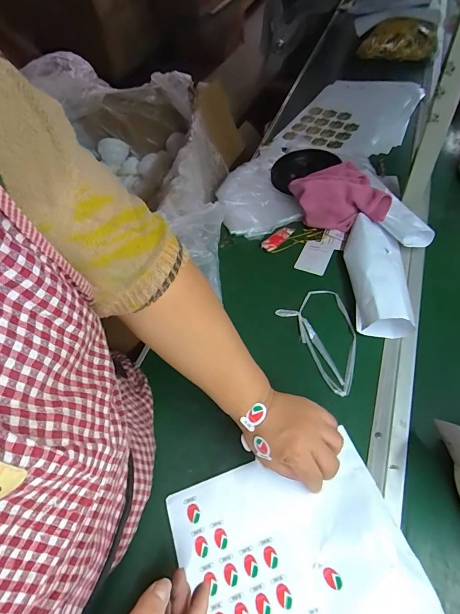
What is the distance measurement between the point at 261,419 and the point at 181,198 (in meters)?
0.411

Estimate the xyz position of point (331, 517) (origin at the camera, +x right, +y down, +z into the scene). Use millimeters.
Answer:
(109, 226, 375)

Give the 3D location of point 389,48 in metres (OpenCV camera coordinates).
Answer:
(0.469, -0.757, 1.023)

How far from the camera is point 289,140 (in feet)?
2.652

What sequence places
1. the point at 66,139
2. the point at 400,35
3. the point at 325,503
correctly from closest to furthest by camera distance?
1. the point at 66,139
2. the point at 325,503
3. the point at 400,35

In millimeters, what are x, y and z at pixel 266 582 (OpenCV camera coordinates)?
(36, 276, 350)

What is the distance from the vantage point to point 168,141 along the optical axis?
103.0 centimetres

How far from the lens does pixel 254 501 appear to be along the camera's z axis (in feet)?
1.301

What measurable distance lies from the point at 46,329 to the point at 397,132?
37.30 inches

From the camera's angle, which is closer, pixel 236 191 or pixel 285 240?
pixel 285 240

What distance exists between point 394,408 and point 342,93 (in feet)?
2.922

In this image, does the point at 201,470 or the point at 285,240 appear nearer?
the point at 201,470

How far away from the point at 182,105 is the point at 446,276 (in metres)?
0.703

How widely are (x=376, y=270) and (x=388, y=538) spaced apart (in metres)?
0.333

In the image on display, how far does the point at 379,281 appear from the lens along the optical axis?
497 mm

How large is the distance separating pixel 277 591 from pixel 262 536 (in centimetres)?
4.8

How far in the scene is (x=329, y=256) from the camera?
0.596m

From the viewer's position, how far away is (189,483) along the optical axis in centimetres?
41.6

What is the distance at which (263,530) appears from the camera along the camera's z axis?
377 mm

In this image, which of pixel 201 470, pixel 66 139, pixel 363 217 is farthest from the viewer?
pixel 363 217

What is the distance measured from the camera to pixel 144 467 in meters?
0.377

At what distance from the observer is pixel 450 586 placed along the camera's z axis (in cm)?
33.8

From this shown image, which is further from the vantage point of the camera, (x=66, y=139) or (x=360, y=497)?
(x=360, y=497)
